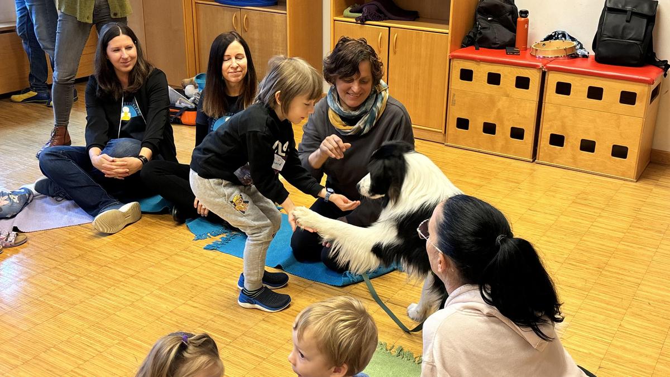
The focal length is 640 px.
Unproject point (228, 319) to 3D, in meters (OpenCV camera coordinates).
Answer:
(-0.41, 0.50, 2.45)

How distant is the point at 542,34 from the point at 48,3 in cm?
327

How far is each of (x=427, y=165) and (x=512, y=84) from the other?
6.70ft

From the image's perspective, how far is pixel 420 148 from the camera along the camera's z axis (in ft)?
14.1

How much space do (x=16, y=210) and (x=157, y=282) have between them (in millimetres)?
1051

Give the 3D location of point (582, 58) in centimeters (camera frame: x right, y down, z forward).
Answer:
(152, -80, 395)

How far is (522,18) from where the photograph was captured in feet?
13.4

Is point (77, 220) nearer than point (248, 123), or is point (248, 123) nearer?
point (248, 123)

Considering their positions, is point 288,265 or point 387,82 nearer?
point 288,265

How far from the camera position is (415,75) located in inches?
173

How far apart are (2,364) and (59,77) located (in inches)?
86.6

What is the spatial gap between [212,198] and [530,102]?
231 centimetres

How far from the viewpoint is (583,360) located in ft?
7.27

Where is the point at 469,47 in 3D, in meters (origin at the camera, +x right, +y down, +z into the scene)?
(0.89, -0.92, 4.22)

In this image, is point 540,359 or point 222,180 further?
point 222,180

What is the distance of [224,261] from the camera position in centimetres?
288

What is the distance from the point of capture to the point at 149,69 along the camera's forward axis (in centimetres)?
335

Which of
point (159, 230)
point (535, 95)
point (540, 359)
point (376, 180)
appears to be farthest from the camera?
point (535, 95)

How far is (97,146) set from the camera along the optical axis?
3225mm

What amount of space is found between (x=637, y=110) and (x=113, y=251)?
2.90 meters

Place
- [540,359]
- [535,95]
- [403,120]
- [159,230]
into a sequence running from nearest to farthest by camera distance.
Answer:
[540,359] < [403,120] < [159,230] < [535,95]

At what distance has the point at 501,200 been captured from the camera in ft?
11.4

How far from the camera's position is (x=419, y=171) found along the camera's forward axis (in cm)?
217
